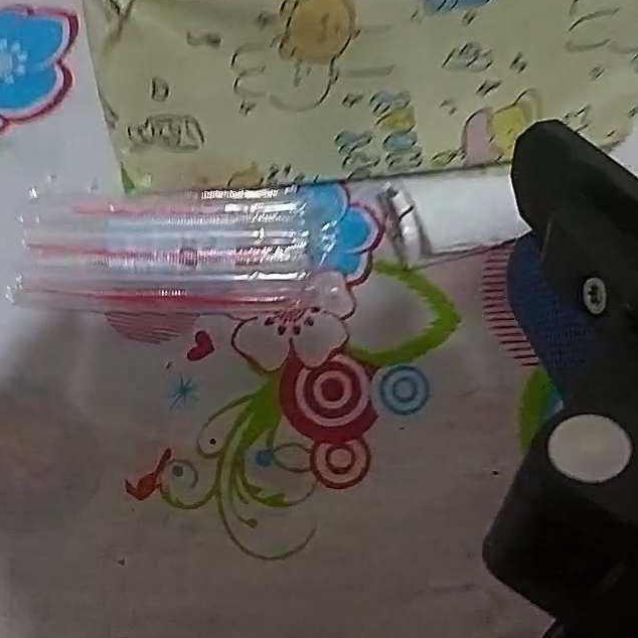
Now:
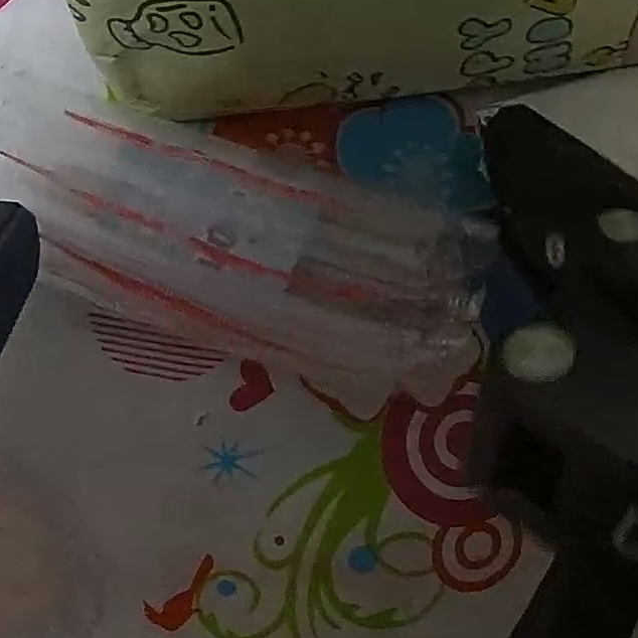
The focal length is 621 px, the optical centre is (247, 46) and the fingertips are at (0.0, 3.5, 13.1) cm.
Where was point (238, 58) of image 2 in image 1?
[202, 153]
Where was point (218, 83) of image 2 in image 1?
[191, 167]
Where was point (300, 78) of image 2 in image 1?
[240, 167]
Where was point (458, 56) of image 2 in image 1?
[339, 157]
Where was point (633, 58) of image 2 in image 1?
[471, 160]
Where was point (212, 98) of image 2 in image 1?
[188, 176]
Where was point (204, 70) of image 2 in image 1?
[183, 159]
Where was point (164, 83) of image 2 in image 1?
[159, 166]
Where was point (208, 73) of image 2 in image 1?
[185, 161]
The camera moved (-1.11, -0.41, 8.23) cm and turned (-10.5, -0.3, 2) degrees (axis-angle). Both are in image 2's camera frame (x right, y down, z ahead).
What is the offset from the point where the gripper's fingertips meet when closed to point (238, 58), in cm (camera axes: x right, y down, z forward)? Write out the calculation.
In image 1: (202, 153)
Lens distortion: too large to triangulate
Depth ≈ 11.3 cm
Right of the camera = (x - centre x) · depth / focal length = (238 - 247) · 11.3 / 621 = -0.2 cm
Down from the camera = (y - centre y) · depth / focal length = (58 - 46) · 11.3 / 621 = 0.2 cm
Offset = (right, down, depth) - fingertips = (-0.2, 0.2, 11.3) - (0.0, 3.5, 13.1) = (-0.2, -3.3, -1.8) cm
Between the fingers? no
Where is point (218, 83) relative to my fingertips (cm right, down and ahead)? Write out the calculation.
In image 1: (191, 167)
Lens distortion: too large to triangulate
Depth ≈ 11.9 cm
Right of the camera = (x - centre x) · depth / focal length = (218 - 247) · 11.9 / 621 = -0.6 cm
Down from the camera = (y - centre y) · depth / focal length = (83 - 46) · 11.9 / 621 = 0.7 cm
Offset = (right, down, depth) - fingertips = (-0.6, 0.7, 11.9) - (0.0, 3.5, 13.1) = (-0.6, -2.8, -1.2) cm
Between the fingers? no
